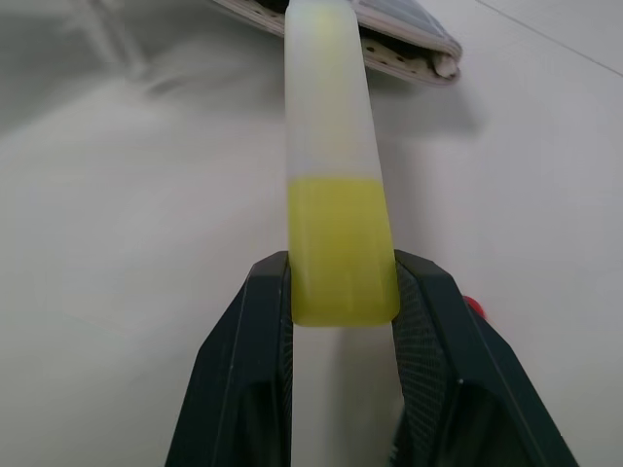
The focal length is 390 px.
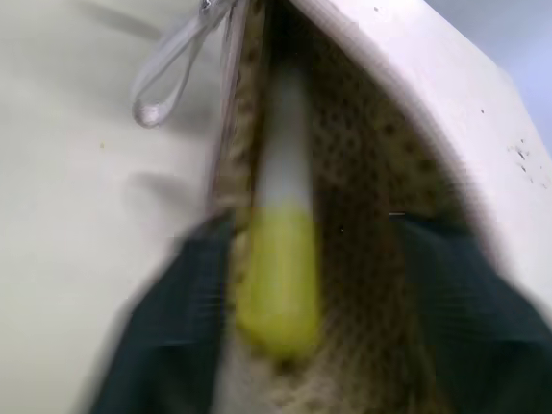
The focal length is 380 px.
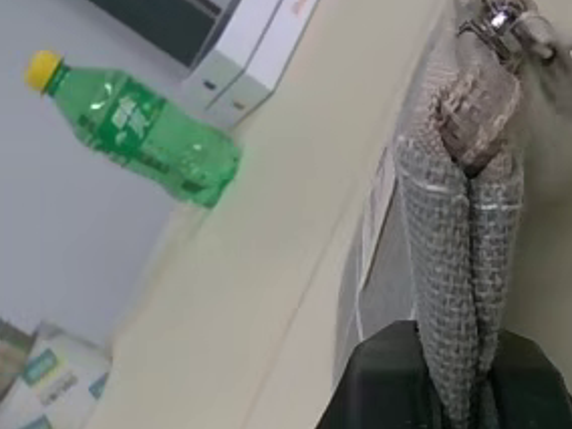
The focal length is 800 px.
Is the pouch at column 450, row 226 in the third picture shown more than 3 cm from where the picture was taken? Yes.
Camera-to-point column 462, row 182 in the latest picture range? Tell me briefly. Estimated at 7.3 cm.
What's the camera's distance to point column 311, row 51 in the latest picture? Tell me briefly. Roughly 56.7 cm.
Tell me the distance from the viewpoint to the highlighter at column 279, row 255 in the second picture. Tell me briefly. Roughly 11.0 cm from the viewpoint.
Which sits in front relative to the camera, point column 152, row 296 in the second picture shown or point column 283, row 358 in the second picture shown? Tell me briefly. That's point column 152, row 296 in the second picture shown.
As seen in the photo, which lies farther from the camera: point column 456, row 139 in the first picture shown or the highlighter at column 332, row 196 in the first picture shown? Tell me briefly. I'd go with point column 456, row 139 in the first picture shown.
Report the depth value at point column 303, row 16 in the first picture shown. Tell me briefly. About 12.3 cm.
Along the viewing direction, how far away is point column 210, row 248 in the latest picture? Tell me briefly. It's 52.3 cm away.
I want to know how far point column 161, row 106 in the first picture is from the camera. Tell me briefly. Looks like 18.2 cm.
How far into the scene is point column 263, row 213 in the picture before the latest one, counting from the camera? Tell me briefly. Roughly 11.9 cm.
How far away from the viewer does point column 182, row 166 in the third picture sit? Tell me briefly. 55.9 cm or so.
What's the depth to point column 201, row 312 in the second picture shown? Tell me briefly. Close to 6.4 cm.
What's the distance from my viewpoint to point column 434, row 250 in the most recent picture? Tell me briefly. Roughly 7.3 cm from the viewpoint.
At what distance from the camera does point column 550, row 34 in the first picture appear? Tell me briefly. Around 24.7 cm.
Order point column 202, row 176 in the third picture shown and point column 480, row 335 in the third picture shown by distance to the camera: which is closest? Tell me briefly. It's point column 480, row 335 in the third picture shown.
